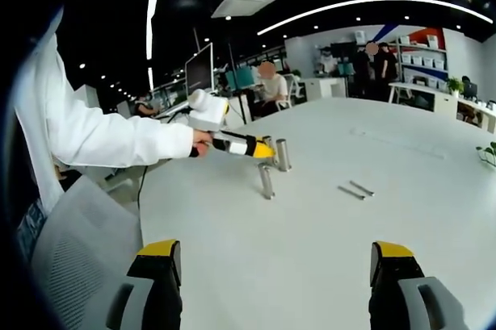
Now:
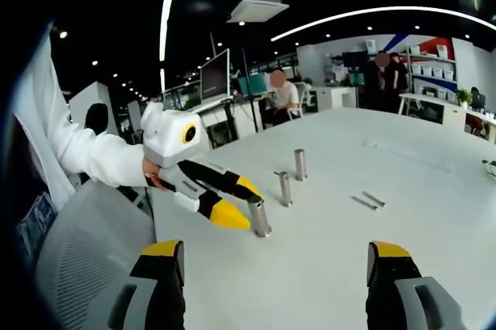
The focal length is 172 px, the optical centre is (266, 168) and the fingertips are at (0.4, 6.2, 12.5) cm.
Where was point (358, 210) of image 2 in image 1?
[345, 200]
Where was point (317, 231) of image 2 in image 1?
[302, 224]
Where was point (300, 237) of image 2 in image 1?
[285, 230]
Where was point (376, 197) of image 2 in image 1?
[364, 186]
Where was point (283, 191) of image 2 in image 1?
[263, 183]
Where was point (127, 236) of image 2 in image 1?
[114, 237]
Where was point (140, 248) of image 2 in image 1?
[127, 248]
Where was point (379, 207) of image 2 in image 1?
[367, 197]
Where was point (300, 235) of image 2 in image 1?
[284, 228]
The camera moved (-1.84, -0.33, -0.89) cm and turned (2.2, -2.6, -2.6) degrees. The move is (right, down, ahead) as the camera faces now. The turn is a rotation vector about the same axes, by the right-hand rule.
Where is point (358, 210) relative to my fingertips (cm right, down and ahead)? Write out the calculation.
Match in image 1: (345, 200)
Lens distortion: too large to triangulate
Estimated depth: about 24.2 cm
Right of the camera: about 14.7 cm
Down from the camera: about 6.7 cm
Offset = (right, down, depth) - fingertips = (14.7, 6.7, 24.2) - (0.4, 6.2, 12.5) = (14.3, 0.5, 11.7) cm
Between the fingers? no
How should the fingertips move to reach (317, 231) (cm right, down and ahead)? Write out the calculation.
Match in image 1: (302, 224)
Lens distortion: small
Corrected for the turn = (302, 224) rotated by (-2.2, 2.6, 2.6) degrees = (308, 234)
Shift in x = 308 - 317 = -9 px, too small to triangulate
Estimated depth: about 22.5 cm
Right of the camera: about 7.3 cm
Down from the camera: about 9.0 cm
Offset = (right, down, depth) - fingertips = (7.3, 9.0, 22.5) - (0.4, 6.2, 12.5) = (6.9, 2.8, 10.0) cm
Between the fingers? no
